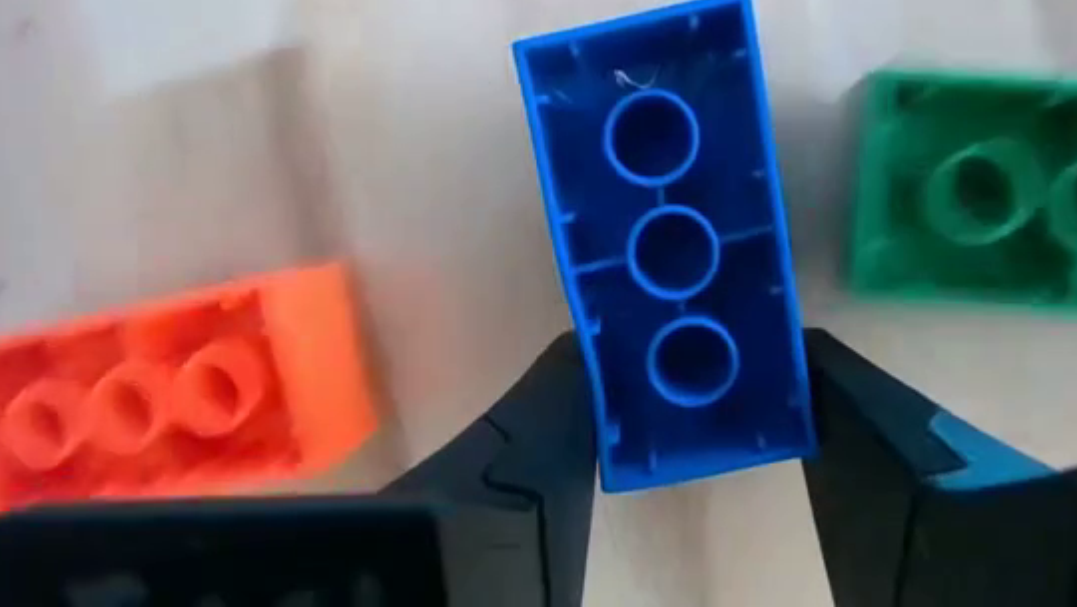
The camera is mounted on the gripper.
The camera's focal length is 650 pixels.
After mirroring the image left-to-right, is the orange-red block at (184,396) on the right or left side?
right
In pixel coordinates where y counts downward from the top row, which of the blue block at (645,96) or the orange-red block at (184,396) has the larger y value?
the orange-red block
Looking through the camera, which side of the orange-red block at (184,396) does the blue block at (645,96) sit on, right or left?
right
